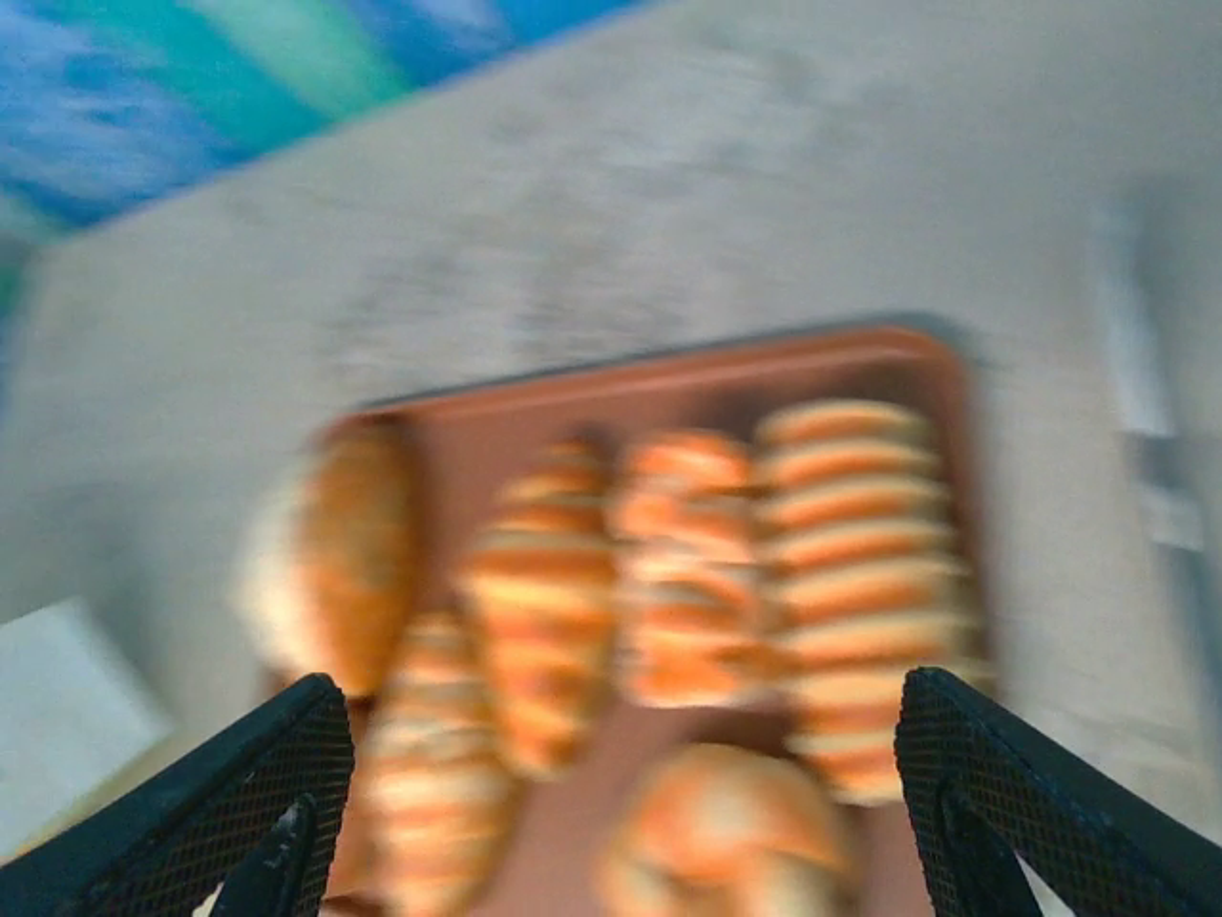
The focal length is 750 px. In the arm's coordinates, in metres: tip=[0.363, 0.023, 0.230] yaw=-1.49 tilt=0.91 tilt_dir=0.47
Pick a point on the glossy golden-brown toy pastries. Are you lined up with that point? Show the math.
Glossy golden-brown toy pastries: pixel (545, 612)
Where the gripper would land, going straight down: (872, 712)
Gap right in the picture ≈ -0.128 m
Gap up in the picture ≈ 0.041 m
Picture right, in the arm's axes = (cos(yaw), sin(yaw)) = (cos(-1.49), sin(-1.49)) = (0.081, -0.997)
Picture up, in the arm's axes = (-sin(yaw), cos(yaw)) = (0.997, 0.081)
Move = gap right · picture right + gap up · picture up = -0.128 · (0.081, -0.997) + 0.041 · (0.997, 0.081) = (0.031, 0.131) m
Goal = tip + move = (0.363, 0.023) + (0.031, 0.131) = (0.394, 0.154) m
Length of the move = √(0.031² + 0.131²) = 0.135 m
Lined up (within 0.02 m)? 0.135 ≥ 0.02, so no
